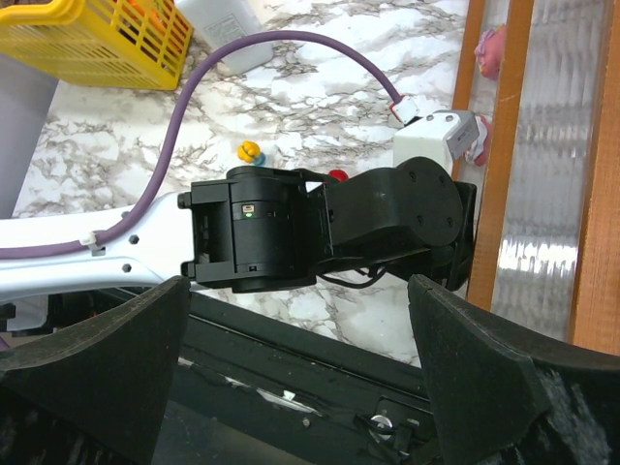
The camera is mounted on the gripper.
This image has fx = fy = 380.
The gap between the jaw tips and the yellow-haired figurine is about 0.423 metres.
To reach the toy at (489, 50), the hand has to go right.
From the viewpoint of this photo, the toy at (489, 50) is 0.439 metres away.
